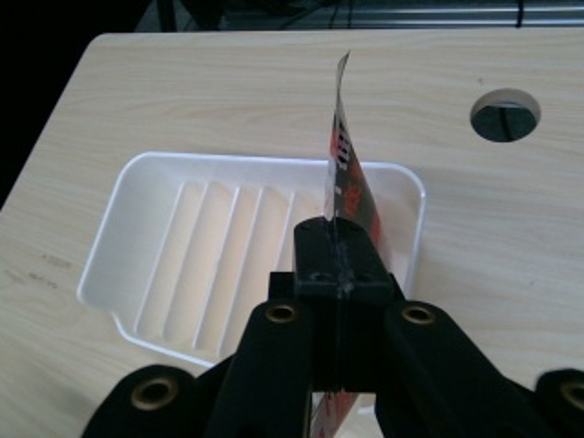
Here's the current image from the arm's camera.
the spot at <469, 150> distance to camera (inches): 12
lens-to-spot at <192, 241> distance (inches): 12
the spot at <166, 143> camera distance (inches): 17
